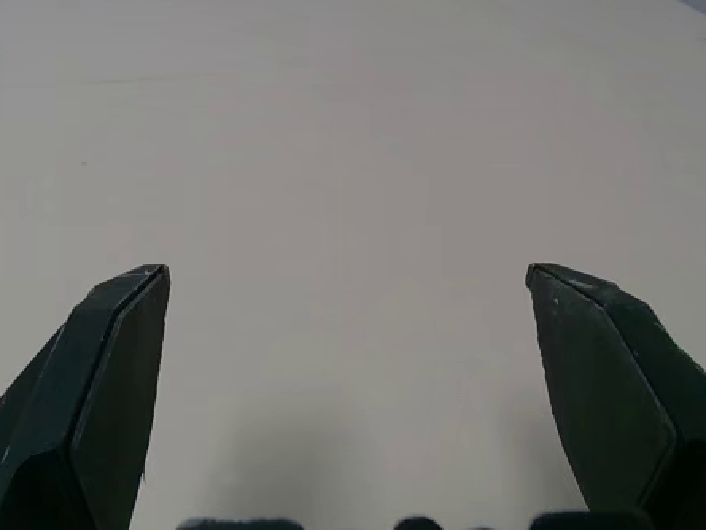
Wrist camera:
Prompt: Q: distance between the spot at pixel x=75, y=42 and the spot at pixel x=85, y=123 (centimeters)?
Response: 13

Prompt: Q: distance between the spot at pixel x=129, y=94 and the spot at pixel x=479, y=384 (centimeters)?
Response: 26

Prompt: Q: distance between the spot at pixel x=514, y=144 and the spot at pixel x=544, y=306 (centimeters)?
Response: 20

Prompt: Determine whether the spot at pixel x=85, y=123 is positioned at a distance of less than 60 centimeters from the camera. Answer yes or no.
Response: Yes

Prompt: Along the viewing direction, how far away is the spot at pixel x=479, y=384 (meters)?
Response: 0.19

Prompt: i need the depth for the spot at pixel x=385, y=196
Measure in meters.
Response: 0.27

